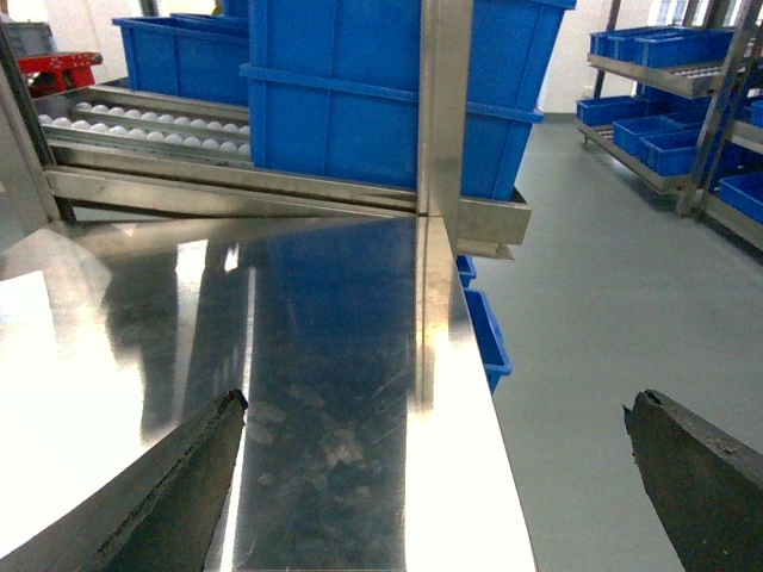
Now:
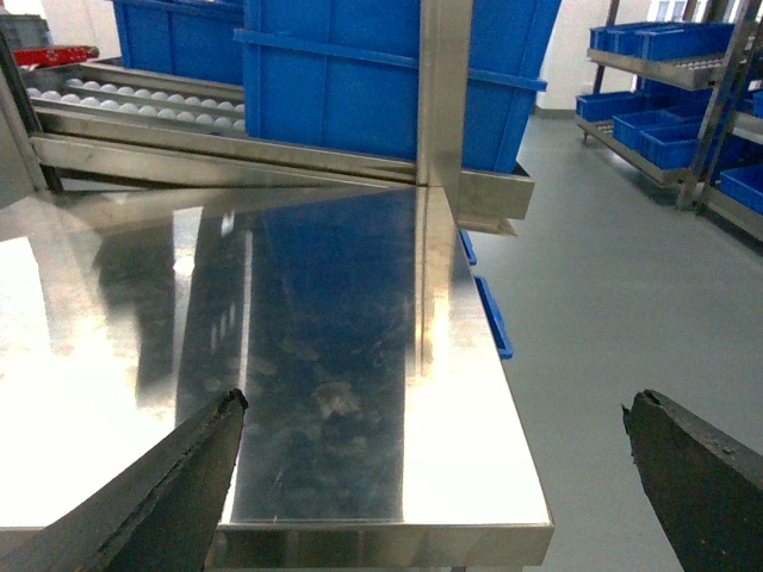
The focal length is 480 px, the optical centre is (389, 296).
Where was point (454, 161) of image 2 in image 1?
[453, 191]
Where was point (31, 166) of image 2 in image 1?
[45, 197]
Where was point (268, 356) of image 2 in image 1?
[276, 402]
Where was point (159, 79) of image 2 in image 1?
[165, 101]
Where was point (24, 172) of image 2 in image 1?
[38, 203]
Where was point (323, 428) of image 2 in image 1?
[329, 478]
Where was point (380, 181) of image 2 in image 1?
[382, 210]
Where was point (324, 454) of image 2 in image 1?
[331, 505]
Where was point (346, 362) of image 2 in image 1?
[350, 409]
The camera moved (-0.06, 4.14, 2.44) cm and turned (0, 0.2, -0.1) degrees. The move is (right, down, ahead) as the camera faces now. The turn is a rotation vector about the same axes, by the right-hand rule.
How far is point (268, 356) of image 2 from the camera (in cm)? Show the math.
Match in image 1: (276, 402)
Lens distortion: small
Without the rotation = (276, 402) rotated by (0, -0.2, 0.1) degrees = (274, 402)
Disparity in y = 402 - 356 = 46 px
Pixels from centre = 402 - 296 = 106 px
Depth = (focal length * move down - pixels from centre * move ahead) / disparity = (480 * 4.14 - 106 * 2.44) / 46 = (1987.2 - 258.64) / 46 = 1728.56 / 46 = 37.6 cm
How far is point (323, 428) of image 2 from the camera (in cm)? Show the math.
Match in image 1: (329, 478)
Lens distortion: small
Without the rotation = (329, 478) rotated by (0, -0.2, 0.1) degrees = (327, 478)
Disparity in y = 478 - 428 = 50 px
Pixels from centre = 478 - 296 = 182 px
Depth = (focal length * move down - pixels from centre * move ahead) / disparity = (480 * 4.14 - 182 * 2.44) / 50 = (1987.2 - 444.08) / 50 = 1543.12 / 50 = 30.9 cm
